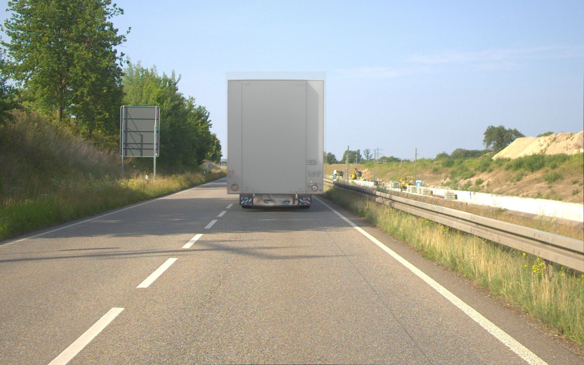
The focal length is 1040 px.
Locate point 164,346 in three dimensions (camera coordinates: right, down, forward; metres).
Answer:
(-1.06, 1.41, 8.84)

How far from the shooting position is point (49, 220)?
82.4ft

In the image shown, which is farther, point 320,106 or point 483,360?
point 320,106

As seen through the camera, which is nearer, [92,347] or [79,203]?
[92,347]

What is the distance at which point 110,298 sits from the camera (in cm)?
1204

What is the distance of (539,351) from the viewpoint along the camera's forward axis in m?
8.66

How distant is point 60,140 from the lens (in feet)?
178

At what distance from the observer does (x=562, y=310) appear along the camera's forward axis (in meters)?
9.70

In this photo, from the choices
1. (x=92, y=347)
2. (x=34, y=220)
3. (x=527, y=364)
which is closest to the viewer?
(x=527, y=364)

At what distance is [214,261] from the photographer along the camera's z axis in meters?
16.4

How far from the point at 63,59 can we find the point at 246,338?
59685 millimetres

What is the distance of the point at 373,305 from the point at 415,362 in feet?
11.1

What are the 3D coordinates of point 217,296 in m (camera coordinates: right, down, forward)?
(-0.85, 1.37, 12.22)

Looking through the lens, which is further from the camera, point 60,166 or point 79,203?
point 60,166

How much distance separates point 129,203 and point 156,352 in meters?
30.0

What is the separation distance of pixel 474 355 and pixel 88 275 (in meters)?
7.57

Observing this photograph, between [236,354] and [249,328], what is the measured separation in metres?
1.25

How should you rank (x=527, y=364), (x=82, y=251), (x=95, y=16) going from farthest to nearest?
(x=95, y=16), (x=82, y=251), (x=527, y=364)

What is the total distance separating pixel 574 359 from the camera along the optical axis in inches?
322

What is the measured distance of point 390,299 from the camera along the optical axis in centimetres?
1198

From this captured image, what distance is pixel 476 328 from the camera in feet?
31.9

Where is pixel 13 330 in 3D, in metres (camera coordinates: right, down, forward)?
(-2.59, 1.41, 9.75)

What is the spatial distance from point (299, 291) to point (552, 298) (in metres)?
3.50
